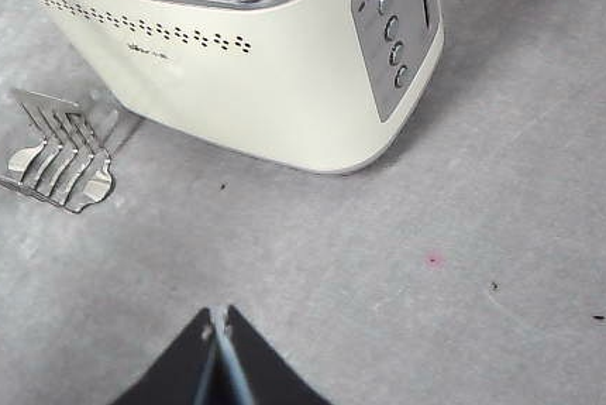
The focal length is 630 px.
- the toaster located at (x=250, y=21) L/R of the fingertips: Right.
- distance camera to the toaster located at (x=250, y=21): 30.8cm.
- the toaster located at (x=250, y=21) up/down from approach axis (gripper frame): Up 4.2cm.
